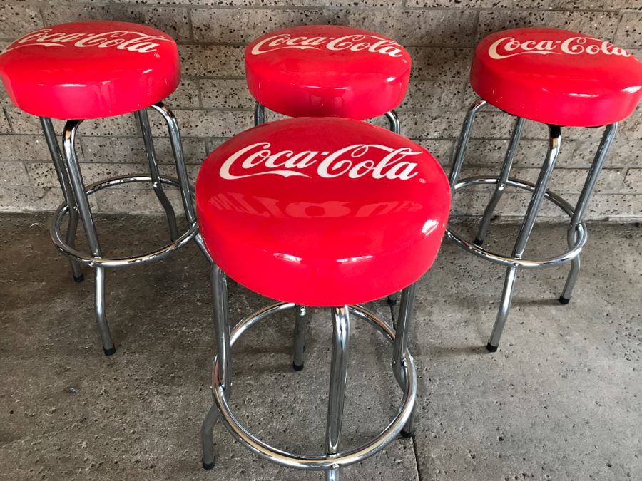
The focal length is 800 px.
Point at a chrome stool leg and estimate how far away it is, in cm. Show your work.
Pixel: (88, 229)
Opposite edges: (67, 122), (112, 353)
Apparent size = √((112 - 67)² + (353 - 122)²) = 235 px
True size ≈ 56.0 cm
Depth = focal length × true size / apparent size = 800 × 56.0 / 235 = 190.6 cm
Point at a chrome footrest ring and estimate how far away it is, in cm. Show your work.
Pixel: (322, 459)
Opposite edges: (214, 400), (414, 405)
Apparent size = √((414 - 214)² + (405 - 400)²) = 200 px
True size ≈ 38.5 cm
Depth = focal length × true size / apparent size = 800 × 38.5 / 200 = 154.0 cm
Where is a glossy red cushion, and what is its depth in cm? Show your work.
Pixel: (322, 209)
Opposite edges: (196, 203), (446, 216)
Apparent size = √((446 - 196)² + (216 - 203)²) = 250 px
True size ≈ 40.2 cm
Depth = focal length × true size / apparent size = 800 × 40.2 / 250 = 128.6 cm
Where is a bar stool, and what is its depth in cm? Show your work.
Pixel: (327, 73)
Opposite edges: (247, 62), (407, 88)
Apparent size = √((407 - 247)² + (88 - 62)²) = 162 px
True size ≈ 33.0 cm
Depth = focal length × true size / apparent size = 800 × 33.0 / 162 = 163.0 cm
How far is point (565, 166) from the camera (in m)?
2.47
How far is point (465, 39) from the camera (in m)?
2.16
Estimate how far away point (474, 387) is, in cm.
200.9
